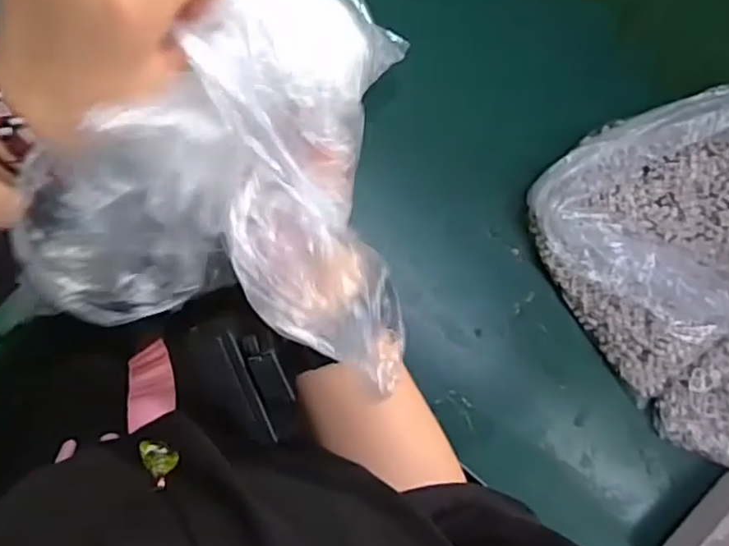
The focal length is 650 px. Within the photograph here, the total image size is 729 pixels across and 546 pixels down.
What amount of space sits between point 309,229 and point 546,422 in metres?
0.473

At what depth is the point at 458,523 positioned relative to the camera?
0.344 metres

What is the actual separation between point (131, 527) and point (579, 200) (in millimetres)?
507

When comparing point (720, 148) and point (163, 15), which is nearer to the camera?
point (163, 15)

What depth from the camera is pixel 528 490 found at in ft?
2.218

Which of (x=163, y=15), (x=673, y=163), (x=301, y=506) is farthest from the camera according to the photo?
(x=673, y=163)

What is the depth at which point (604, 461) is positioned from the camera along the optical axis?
2.299 ft

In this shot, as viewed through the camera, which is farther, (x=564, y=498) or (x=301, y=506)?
(x=564, y=498)

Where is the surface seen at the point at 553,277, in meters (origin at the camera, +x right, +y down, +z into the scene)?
(0.183, 0.005, 0.661)

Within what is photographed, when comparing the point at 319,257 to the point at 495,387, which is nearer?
the point at 319,257

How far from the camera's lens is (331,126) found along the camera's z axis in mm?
285

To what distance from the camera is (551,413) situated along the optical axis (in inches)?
26.86

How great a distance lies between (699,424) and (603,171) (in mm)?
277

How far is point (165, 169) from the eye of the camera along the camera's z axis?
10.70 inches

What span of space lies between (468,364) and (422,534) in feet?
1.260

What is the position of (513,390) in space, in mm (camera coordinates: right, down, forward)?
(146, 117, 670)

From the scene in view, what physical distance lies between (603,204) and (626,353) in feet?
0.493

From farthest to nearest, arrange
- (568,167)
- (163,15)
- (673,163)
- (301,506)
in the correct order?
1. (673,163)
2. (568,167)
3. (301,506)
4. (163,15)

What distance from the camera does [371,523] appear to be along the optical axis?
28.2 centimetres

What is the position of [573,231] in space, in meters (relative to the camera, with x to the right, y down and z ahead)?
(0.191, -0.038, 0.626)

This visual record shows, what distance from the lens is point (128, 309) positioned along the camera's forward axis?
10.59 inches

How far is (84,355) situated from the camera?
522 millimetres

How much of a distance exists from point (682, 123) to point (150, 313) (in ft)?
1.690
